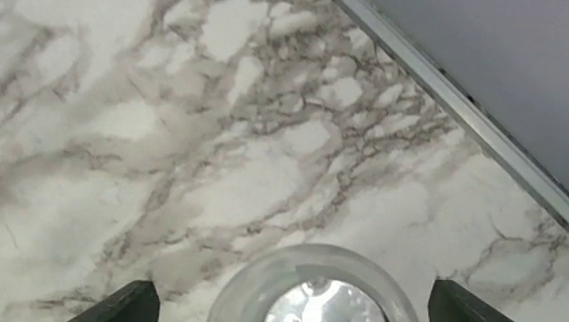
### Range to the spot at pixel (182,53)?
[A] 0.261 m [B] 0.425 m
B

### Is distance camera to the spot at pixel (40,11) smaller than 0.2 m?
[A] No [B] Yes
A

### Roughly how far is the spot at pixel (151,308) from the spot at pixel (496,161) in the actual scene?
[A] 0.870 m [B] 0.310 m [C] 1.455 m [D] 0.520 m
B

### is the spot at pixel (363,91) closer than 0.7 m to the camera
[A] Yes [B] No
A

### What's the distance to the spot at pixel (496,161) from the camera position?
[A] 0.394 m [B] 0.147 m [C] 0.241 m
A

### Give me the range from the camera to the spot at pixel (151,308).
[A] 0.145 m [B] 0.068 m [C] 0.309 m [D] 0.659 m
A

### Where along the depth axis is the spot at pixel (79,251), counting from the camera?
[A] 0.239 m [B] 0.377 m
B

